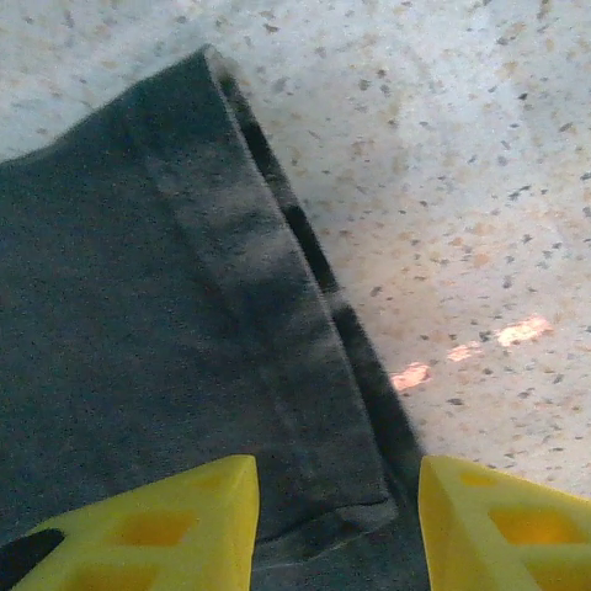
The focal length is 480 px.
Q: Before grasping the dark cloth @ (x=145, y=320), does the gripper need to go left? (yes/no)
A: Yes.
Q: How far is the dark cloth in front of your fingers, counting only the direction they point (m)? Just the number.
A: 0.048
